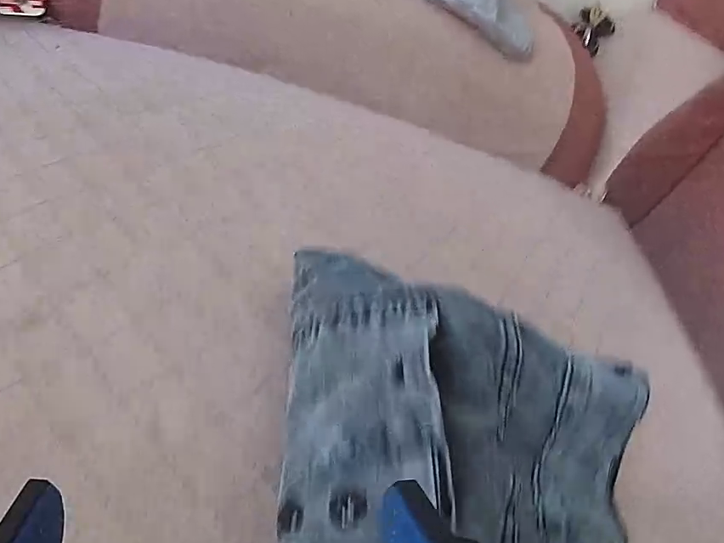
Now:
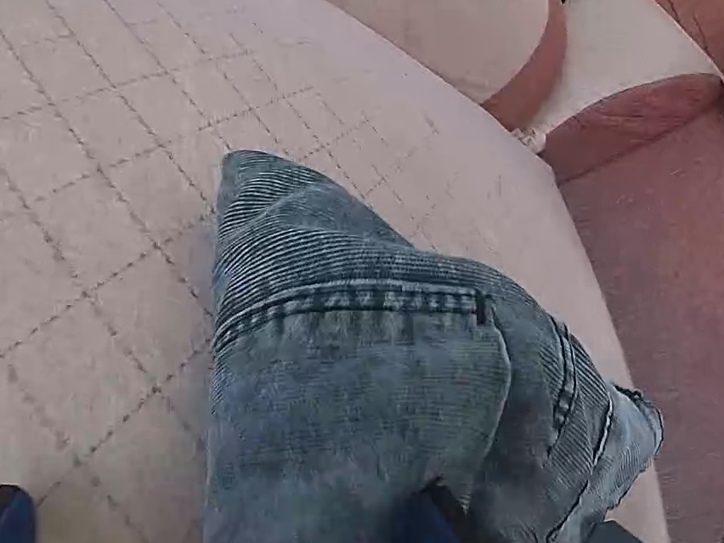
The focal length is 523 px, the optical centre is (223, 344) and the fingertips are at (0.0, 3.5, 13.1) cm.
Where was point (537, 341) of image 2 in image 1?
[481, 330]
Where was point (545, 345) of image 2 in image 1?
[489, 332]
